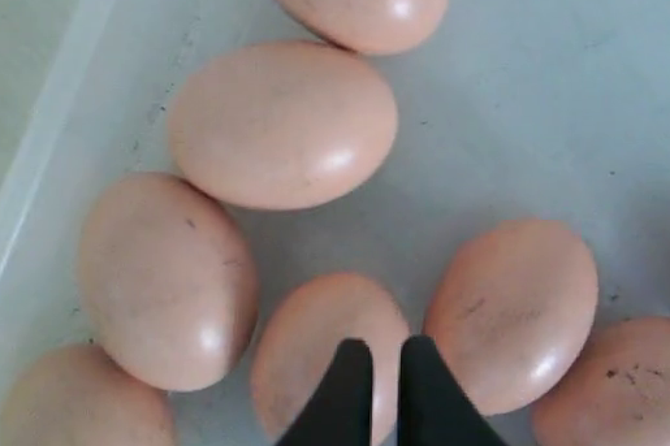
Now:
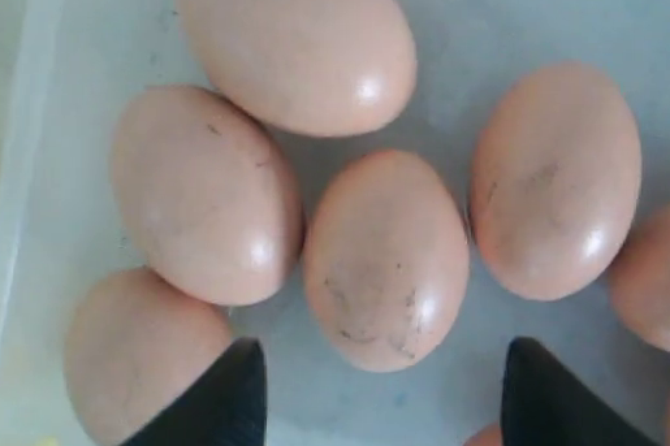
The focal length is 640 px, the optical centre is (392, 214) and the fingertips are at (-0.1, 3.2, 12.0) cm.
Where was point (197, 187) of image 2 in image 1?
[162, 276]
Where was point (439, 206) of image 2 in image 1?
[392, 327]
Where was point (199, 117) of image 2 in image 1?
[179, 210]
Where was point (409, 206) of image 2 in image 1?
[363, 323]
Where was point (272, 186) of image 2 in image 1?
[234, 284]
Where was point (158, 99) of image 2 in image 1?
[139, 186]
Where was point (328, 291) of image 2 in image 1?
[272, 386]
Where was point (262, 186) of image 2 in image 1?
[224, 283]
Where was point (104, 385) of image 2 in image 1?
out of view
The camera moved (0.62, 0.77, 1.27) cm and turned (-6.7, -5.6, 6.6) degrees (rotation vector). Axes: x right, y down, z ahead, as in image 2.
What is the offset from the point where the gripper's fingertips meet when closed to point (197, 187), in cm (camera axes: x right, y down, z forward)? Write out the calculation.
Same point in image 1: (162, 276)
Lens distortion: small
Without the rotation = (162, 276) rotated by (6.7, 5.6, -6.6) degrees = (236, 222)
Parallax in x = 236 − 197 = 39 px
Pixels from centre = 236 − 392 = -156 px
Depth = (focal length × move right − pixels from centre × move ahead) ÷ parallax = (640 × 0.62 − (-156) × 1.27) ÷ 39 = (396.8 − (-198.12)) ÷ 39 = 594.92 ÷ 39 = 15.3 cm
Right of the camera = (x − centre x) × depth ÷ focal length = (197 − 392) × 15.3 ÷ 640 = -4.7 cm
Down from the camera = (y − centre y) × depth ÷ focal length = (187 − 214) × 15.3 ÷ 640 = -0.6 cm
From the fingertips = (right, down, depth) − fingertips = (-4.7, -0.6, 15.3) − (-0.1, 3.2, 12.0) = (-4.6, -3.8, 3.3) cm
Would closing now pinch that exact spot? no
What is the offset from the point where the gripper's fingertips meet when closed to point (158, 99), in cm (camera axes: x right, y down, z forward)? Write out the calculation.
Same point in image 1: (139, 186)
Lens distortion: small
Without the rotation = (139, 186) rotated by (6.7, 5.6, -6.6) degrees = (201, 138)
Parallax in x = 201 − 158 = 43 px
Pixels from centre = 201 − 392 = -191 px
Depth = (focal length × move right − pixels from centre × move ahead) ÷ parallax = (640 × 0.62 − (-191) × 1.27) ÷ 43 = (396.8 − (-242.57)) ÷ 43 = 639.37 ÷ 43 = 14.9 cm
Right of the camera = (x − centre x) × depth ÷ focal length = (158 − 392) × 14.9 ÷ 640 = -5.4 cm
Down from the camera = (y − centre y) × depth ÷ focal length = (99 − 214) × 14.9 ÷ 640 = -2.7 cm
From the fingertips = (right, down, depth) − fingertips = (-5.4, -2.7, 14.9) − (-0.1, 3.2, 12.0) = (-5.3, -5.9, 2.9) cm
Would closing now pinch that exact spot? no
